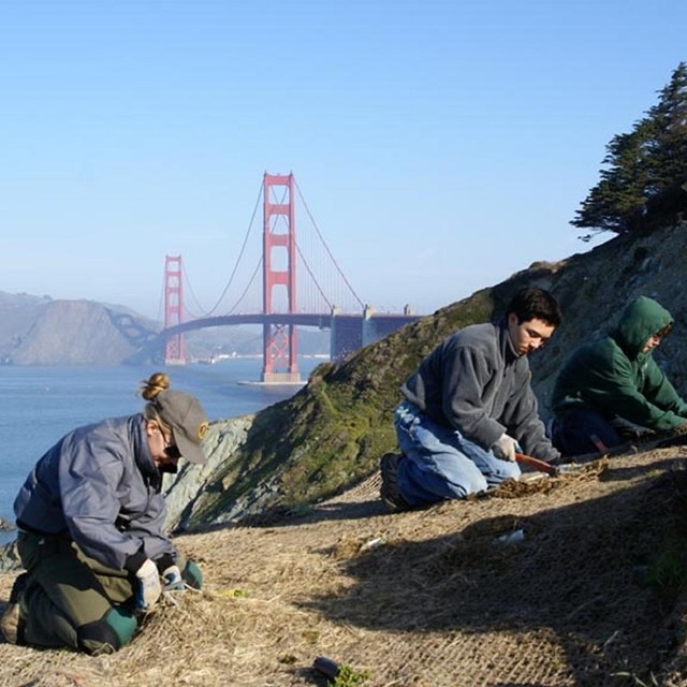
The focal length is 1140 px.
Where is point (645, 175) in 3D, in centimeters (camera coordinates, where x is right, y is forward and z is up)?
(649, 2439, 361)

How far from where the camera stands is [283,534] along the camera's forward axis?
7910 millimetres

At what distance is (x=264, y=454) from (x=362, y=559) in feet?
55.9

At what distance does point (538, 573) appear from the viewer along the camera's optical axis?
541cm

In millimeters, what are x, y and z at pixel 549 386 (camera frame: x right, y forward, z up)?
(3436, 18984, -727)

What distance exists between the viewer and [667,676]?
13.0ft

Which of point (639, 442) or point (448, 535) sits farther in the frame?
point (639, 442)

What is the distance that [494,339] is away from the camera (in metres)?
7.02

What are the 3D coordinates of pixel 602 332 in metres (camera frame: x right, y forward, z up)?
(4.51, 19.78, 0.20)

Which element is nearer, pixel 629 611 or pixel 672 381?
pixel 629 611

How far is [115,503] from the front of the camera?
16.4 feet

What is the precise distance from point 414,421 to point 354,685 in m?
3.22

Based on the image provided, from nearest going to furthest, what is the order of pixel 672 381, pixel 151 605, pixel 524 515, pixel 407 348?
pixel 151 605 < pixel 524 515 < pixel 672 381 < pixel 407 348

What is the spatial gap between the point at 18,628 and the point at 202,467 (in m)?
19.1

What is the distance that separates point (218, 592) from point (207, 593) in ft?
1.02

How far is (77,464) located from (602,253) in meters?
20.2

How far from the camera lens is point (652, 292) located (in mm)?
19016

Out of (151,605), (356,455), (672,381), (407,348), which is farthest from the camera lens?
(407,348)

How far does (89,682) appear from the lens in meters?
4.63

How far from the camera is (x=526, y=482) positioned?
23.9 feet

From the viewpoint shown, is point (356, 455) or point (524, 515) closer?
point (524, 515)

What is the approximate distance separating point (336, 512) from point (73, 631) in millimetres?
3662

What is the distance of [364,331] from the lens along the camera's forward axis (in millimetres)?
51531
